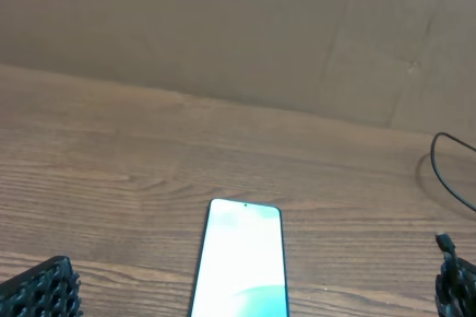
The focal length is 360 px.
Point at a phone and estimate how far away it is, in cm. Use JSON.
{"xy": [238, 314], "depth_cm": 26.1}
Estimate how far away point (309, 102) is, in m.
0.63
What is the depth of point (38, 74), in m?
0.57
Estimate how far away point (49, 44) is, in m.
0.58
